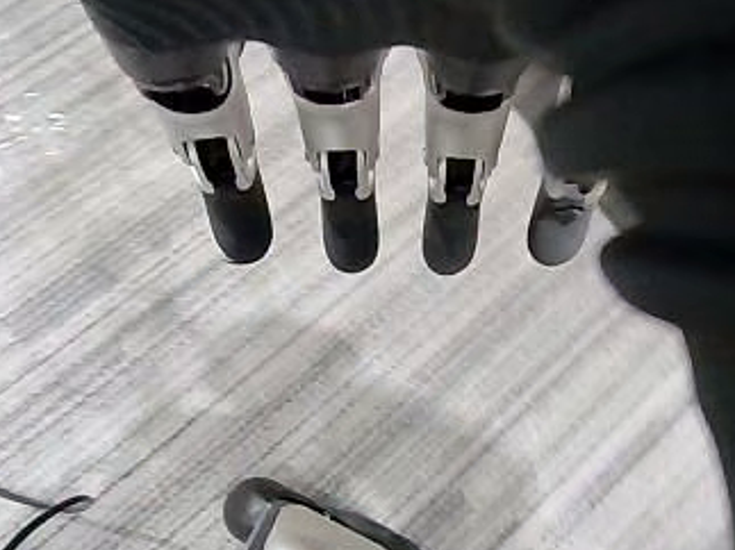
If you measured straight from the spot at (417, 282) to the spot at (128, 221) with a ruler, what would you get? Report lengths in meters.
It comes to 0.25 meters.
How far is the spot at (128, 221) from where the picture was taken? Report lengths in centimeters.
60 centimeters, roughly.
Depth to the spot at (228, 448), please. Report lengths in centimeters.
55 centimeters, roughly.
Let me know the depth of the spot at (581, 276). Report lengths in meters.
Depth: 0.64 meters.
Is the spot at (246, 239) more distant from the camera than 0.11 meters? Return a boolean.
True
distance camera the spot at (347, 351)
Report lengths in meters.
Depth: 0.59 meters.
